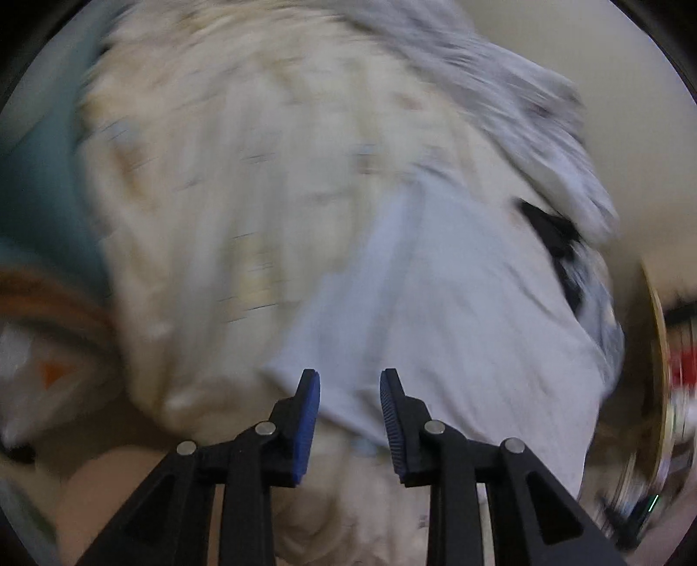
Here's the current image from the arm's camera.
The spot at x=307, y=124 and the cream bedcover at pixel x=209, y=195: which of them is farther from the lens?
The spot at x=307, y=124
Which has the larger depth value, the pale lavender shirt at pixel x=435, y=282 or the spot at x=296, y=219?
The pale lavender shirt at pixel x=435, y=282
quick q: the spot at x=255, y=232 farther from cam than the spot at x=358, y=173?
No
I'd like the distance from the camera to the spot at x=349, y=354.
Approximately 190 millimeters
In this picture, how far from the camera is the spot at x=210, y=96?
Approximately 192 millimeters
